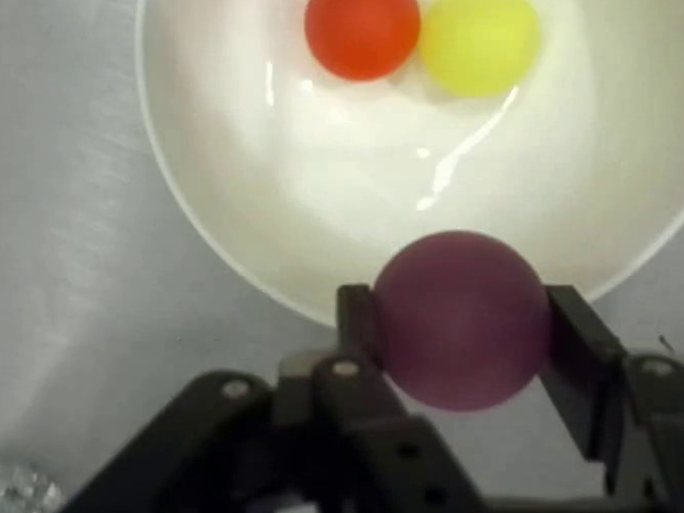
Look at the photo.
Based on this photo, what's the distance between the purple ball seen at [460, 323] and the point seen at [363, 21] in mm? Number only. 128
Camera-to-yellow ball seen at [479, 38] range in mm? Number only. 237
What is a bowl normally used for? A bowl is normally used for holding food or other items.
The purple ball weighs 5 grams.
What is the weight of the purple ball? The purple ball weighs 5 grams.
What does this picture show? A black robotic gripper holds a purple ball near a white bowl that contains a red ball and a yellow ball.
Tell me how far into the scene the point seen at [363, 21] sits, measured from the camera. Answer in mm. Number only. 238
Depth reading at the purple ball seen at [460, 323] in mm? Number only. 147
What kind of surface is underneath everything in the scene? It is a plain grey surface with a slight sheen.
